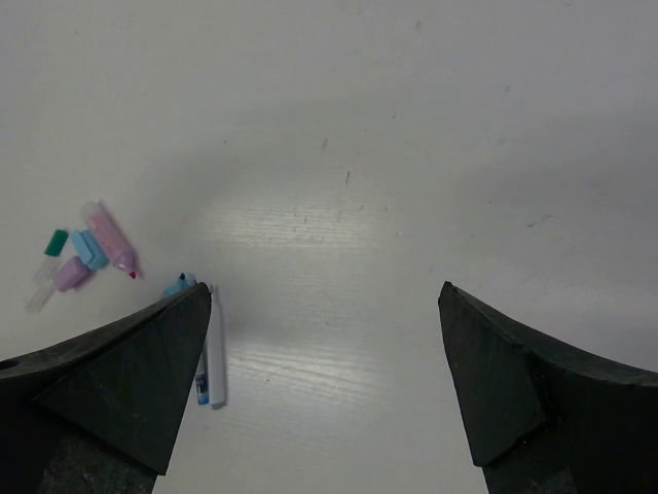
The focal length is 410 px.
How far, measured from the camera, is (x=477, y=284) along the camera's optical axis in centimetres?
29.8

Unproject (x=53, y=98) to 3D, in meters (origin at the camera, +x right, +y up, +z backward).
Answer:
(-0.332, 0.172, -0.469)

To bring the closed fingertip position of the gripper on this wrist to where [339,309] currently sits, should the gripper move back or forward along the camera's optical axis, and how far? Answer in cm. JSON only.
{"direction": "forward", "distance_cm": 18.5}

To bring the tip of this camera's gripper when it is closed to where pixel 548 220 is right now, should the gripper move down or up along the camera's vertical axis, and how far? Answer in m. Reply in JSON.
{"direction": "up", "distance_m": 0.036}

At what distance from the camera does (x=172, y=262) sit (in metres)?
0.396

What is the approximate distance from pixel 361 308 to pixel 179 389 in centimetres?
21.6

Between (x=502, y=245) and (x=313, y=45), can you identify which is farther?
(x=313, y=45)

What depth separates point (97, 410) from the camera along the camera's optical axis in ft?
0.270

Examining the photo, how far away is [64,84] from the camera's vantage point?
0.464 meters

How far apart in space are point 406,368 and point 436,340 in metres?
0.033

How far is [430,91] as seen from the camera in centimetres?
31.7

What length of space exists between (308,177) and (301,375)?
16.9 centimetres

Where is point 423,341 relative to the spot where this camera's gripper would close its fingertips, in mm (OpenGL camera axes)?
(72, -55, -161)

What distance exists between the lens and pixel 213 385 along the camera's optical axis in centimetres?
36.9

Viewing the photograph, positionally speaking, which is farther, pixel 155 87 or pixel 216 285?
pixel 155 87

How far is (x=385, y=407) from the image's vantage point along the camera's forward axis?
31.8 cm

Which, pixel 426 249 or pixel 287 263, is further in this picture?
pixel 287 263

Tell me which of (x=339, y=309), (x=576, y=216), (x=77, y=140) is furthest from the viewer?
(x=77, y=140)

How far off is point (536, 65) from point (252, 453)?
390 mm

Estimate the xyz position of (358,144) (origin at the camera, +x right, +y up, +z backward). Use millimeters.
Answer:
(18, 83, -335)

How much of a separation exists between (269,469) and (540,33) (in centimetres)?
41.1

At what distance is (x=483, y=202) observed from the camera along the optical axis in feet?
0.982

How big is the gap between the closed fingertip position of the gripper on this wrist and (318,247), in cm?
19.5

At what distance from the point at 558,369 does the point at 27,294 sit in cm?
56.6

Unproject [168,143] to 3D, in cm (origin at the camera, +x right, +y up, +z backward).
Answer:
(-17.0, 10.2, -40.6)

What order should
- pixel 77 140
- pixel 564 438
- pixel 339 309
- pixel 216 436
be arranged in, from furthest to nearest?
pixel 77 140 → pixel 216 436 → pixel 339 309 → pixel 564 438

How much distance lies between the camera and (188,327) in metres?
0.130
